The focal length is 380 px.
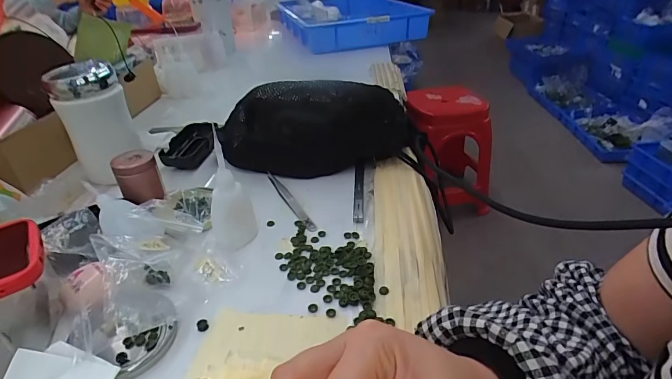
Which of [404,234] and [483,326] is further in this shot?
[404,234]

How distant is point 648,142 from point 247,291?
2.152 meters

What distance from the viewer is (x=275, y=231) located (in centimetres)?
40.9

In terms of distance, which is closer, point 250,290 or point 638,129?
point 250,290

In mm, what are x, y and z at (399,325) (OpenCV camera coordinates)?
(51, 109, 307)

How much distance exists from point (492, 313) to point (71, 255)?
0.373 m

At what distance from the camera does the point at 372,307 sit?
12.54 inches

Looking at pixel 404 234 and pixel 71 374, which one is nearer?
pixel 71 374

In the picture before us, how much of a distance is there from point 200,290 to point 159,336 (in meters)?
0.048

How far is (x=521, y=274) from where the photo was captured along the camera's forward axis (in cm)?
163.8

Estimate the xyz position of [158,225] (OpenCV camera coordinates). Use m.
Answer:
(-0.176, 0.036, 0.378)

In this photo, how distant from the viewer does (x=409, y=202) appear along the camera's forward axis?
439 millimetres

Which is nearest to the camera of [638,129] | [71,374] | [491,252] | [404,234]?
[71,374]

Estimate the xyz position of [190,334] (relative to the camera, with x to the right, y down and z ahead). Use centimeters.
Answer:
(-11.5, 11.4, 30.3)

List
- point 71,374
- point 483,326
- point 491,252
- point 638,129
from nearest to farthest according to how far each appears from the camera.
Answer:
1. point 483,326
2. point 71,374
3. point 491,252
4. point 638,129

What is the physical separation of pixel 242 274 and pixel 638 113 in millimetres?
2585

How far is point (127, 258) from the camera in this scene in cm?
31.5

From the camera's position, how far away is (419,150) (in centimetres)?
53.8

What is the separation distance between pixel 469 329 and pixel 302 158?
34.2cm

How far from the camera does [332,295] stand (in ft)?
1.089

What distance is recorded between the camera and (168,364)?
0.284 m

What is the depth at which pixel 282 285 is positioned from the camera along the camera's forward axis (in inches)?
13.57

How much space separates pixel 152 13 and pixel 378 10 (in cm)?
78.1
